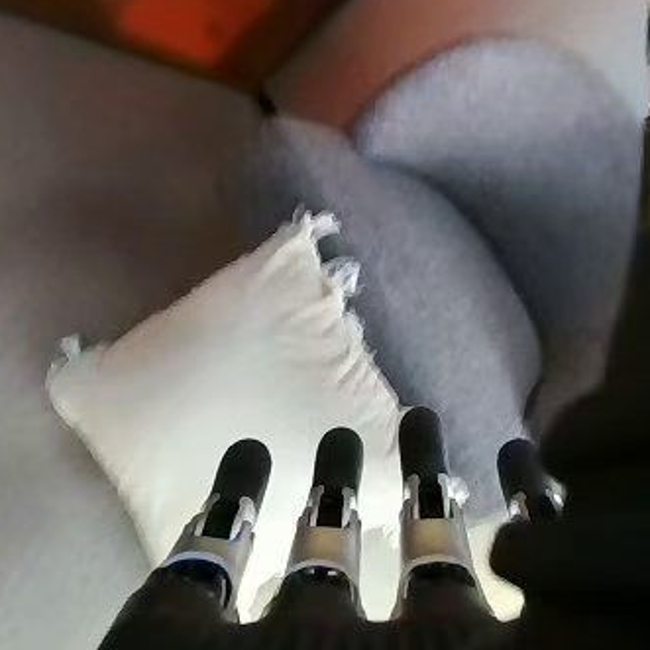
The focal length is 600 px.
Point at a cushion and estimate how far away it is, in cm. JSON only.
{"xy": [256, 356], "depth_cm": 67.2}
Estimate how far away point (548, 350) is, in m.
1.11
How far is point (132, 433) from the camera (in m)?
0.70
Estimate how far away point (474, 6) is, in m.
1.40
